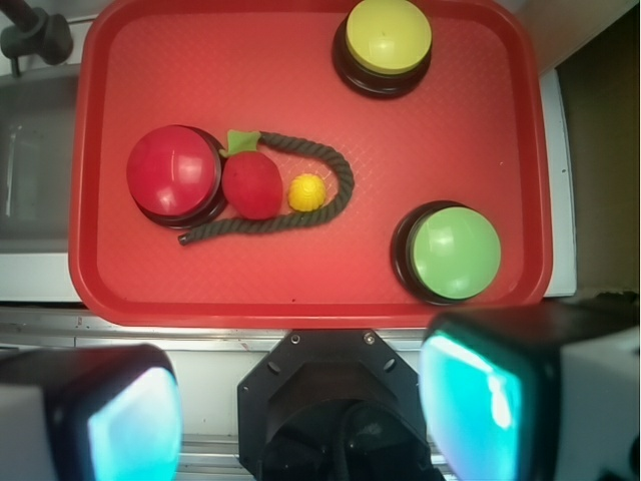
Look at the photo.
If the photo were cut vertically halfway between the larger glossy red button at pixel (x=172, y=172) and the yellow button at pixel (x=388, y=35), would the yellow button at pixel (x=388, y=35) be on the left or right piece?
right
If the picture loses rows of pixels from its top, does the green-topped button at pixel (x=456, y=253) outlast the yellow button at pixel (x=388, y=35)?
yes
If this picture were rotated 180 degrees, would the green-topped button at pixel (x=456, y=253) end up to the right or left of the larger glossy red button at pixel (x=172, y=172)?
left
